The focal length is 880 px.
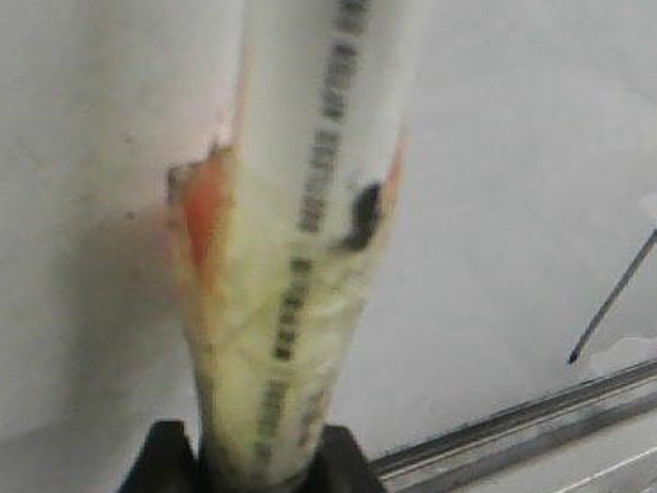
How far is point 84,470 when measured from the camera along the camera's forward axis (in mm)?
132

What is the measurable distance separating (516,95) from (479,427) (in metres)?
0.11

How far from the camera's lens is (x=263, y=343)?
0.09 metres

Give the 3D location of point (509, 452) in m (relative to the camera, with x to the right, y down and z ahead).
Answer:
(0.046, 0.053, 0.233)

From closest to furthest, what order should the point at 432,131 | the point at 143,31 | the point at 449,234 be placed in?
1. the point at 143,31
2. the point at 432,131
3. the point at 449,234

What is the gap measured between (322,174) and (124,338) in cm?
4.6

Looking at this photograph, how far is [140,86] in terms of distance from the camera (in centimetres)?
8.9

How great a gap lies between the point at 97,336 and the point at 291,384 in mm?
30

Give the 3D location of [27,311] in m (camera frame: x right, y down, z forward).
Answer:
(-0.035, 0.008, 0.102)

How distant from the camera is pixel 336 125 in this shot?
0.265 ft

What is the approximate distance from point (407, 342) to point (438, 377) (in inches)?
0.89

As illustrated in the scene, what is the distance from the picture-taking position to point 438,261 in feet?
0.49

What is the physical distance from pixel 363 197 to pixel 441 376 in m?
0.10

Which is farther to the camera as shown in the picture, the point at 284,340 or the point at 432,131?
the point at 432,131

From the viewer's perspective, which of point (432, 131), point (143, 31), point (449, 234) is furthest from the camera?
point (449, 234)

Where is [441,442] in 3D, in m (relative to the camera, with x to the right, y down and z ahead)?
(0.026, 0.045, 0.207)

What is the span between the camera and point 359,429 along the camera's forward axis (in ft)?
0.58

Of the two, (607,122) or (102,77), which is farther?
(607,122)

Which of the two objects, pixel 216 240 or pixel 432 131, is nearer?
pixel 216 240

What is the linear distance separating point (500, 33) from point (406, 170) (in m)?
0.02

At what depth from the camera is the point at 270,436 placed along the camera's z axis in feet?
0.33

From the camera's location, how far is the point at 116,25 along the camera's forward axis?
0.08 metres

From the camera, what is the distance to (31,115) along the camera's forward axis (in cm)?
8.4
